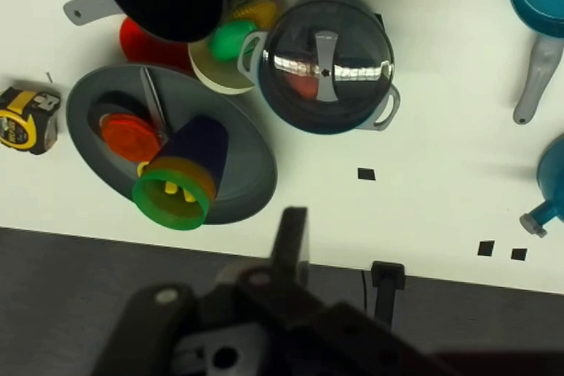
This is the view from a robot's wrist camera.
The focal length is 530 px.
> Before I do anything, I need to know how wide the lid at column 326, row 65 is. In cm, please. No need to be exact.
11 centimetres
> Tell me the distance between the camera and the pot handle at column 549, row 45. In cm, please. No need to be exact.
48 centimetres
